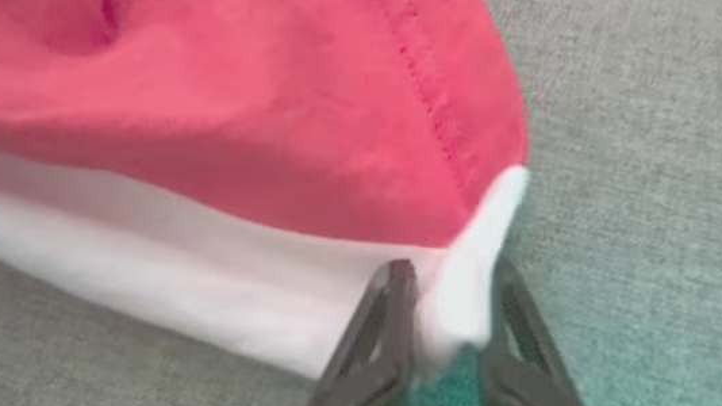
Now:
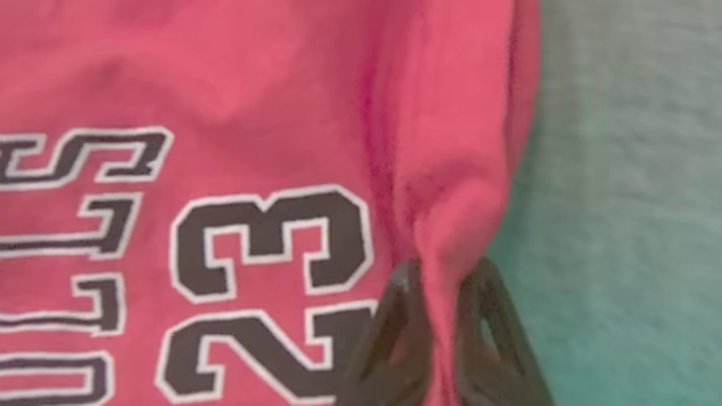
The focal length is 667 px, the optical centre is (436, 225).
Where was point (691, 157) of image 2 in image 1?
out of view
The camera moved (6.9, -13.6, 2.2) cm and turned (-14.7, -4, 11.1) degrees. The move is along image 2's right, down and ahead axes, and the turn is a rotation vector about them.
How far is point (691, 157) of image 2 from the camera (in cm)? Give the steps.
Same point in image 1: out of view, so can't triangulate
Depth by eye ≈ 11.7 cm
